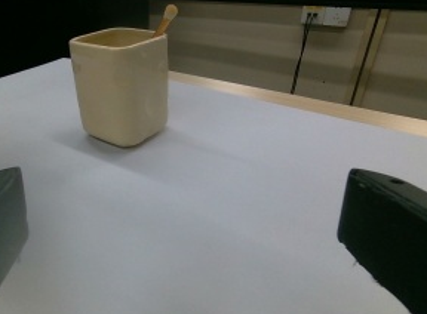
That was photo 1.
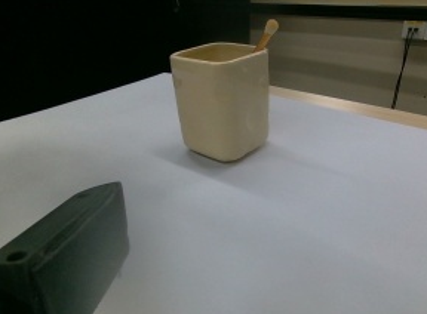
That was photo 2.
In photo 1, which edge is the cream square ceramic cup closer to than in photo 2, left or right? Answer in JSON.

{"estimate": "left"}

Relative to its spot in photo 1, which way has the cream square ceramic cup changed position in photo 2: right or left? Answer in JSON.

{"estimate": "right"}

